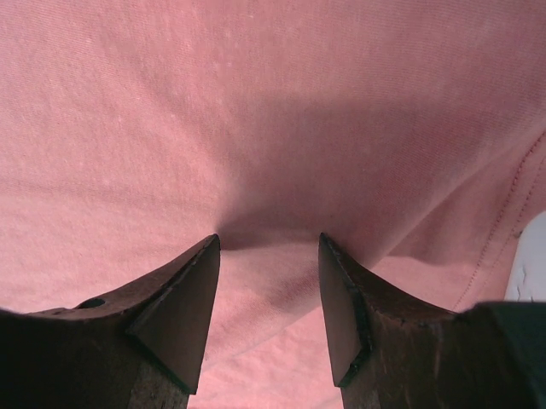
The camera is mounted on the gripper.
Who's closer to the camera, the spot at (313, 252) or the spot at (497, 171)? The spot at (497, 171).
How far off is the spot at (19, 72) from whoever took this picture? 4.7in.
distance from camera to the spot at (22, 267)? 7.3in.
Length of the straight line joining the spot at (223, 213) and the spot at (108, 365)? 3.7in.
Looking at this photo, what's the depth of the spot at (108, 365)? 2.3in.
